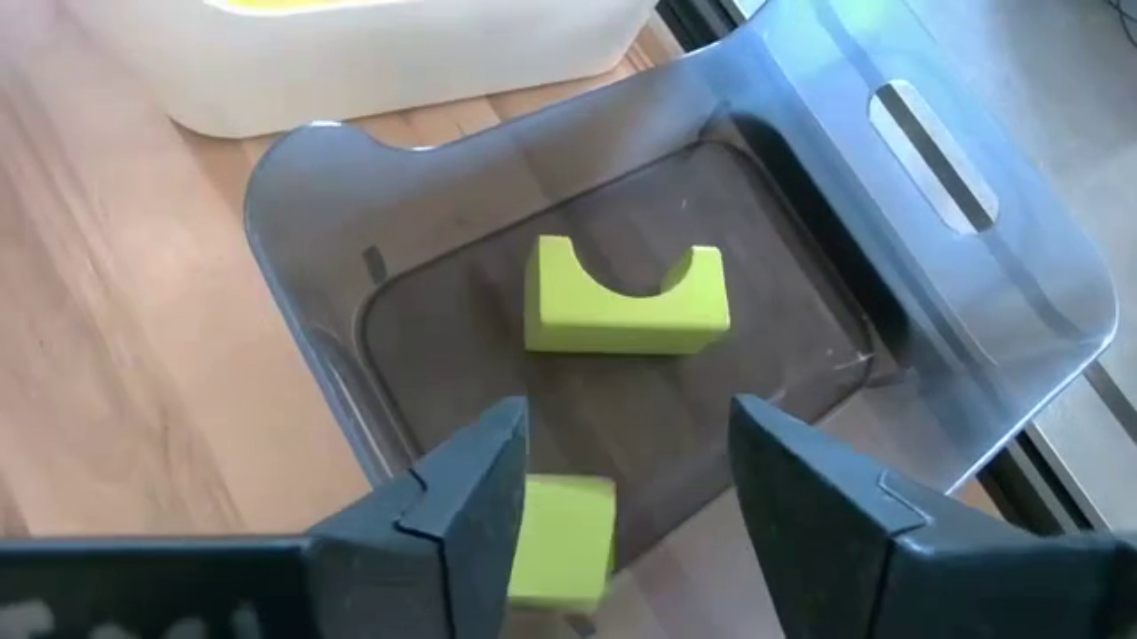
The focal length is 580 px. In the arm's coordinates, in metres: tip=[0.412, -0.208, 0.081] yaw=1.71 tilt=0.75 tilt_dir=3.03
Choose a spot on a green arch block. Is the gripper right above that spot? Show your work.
Green arch block: at (628, 306)
Spot straight below the gripper: (552, 471)
Error right in the picture ≈ 0.016 m
Error up in the picture ≈ 0.046 m
Picture right, in the arm's axes = (cos(yaw), sin(yaw)) = (cos(1.71), sin(1.71)) = (-0.139, 0.990)
Picture up, in the arm's axes = (-sin(yaw), cos(yaw)) = (-0.990, -0.139)
Move = error right × picture right + error up × picture up = 0.016 × (-0.139, 0.990) + 0.046 × (-0.990, -0.139) = (-0.048, 0.009) m
Goal = tip + move = (0.412, -0.208) + (-0.048, 0.009) = (0.364, -0.199) m
Distance to move = √((-0.048)² + 0.009²) = 0.049 m
Lined up (within 0.02 m)? 0.049 ≥ 0.02, so no
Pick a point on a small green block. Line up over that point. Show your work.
Small green block: at (565, 506)
Spot straight below the gripper: (552, 471)
Error right in the picture ≈ -0.002 m
Error up in the picture ≈ -0.013 m
Picture right, in the arm's axes = (cos(yaw), sin(yaw)) = (cos(1.71), sin(1.71)) = (-0.139, 0.990)
Picture up, in the arm's axes = (-sin(yaw), cos(yaw)) = (-0.990, -0.139)
Move = error right × picture right + error up × picture up = -0.002 × (-0.139, 0.990) + (-0.013) × (-0.990, -0.139) = (0.013, 0.000) m
Goal = tip + move = (0.412, -0.208) + (0.013, 0.000) = (0.425, -0.208) m
Distance to move = √(0.013² + 0.000²) = 0.013 m
Lined up already (within 0.02 m)? 0.013 < 0.02, so yes
